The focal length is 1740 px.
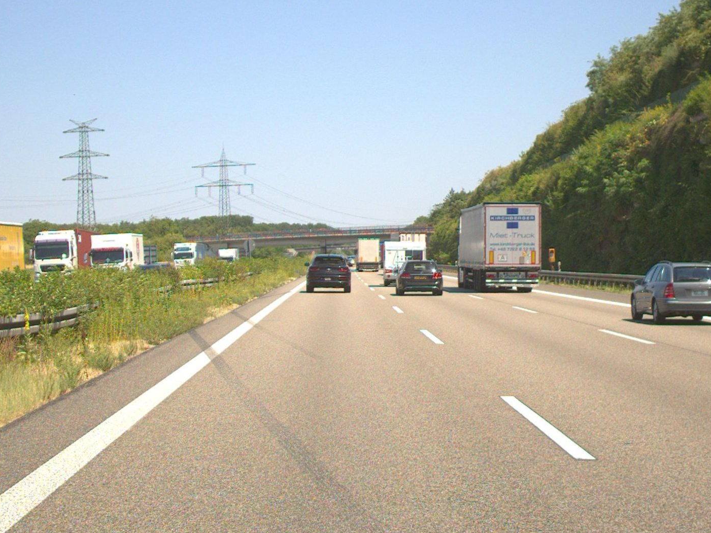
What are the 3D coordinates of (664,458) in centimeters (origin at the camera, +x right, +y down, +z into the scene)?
(236, 146, 1331)

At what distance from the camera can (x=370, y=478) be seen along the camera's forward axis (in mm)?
12081

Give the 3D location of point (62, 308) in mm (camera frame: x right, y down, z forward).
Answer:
(-4419, 623, 26173)

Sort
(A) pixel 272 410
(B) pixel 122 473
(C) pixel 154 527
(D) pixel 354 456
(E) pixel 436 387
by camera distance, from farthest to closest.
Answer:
(E) pixel 436 387
(A) pixel 272 410
(D) pixel 354 456
(B) pixel 122 473
(C) pixel 154 527

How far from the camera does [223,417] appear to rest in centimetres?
1647

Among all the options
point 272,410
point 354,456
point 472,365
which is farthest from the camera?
point 472,365

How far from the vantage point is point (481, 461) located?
13.0m

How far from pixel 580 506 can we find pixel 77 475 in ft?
11.8

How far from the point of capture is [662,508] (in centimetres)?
1061

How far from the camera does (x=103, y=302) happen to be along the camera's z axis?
2983cm

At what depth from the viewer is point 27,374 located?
19.5 meters

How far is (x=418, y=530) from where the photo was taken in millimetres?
9723

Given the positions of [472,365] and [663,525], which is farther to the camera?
[472,365]

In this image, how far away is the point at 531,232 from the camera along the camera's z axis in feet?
251

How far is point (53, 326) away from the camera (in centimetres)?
2593

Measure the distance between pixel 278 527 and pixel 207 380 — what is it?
38.7 ft

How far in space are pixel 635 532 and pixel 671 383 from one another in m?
11.4

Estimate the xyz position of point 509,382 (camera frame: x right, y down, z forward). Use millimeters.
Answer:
(1886, 1414, 21326)

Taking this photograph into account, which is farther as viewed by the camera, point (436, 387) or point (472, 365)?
point (472, 365)

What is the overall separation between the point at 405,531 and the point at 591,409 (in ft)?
27.1

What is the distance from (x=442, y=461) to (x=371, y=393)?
660 cm

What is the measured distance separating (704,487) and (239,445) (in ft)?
13.3

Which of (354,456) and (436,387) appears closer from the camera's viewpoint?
(354,456)
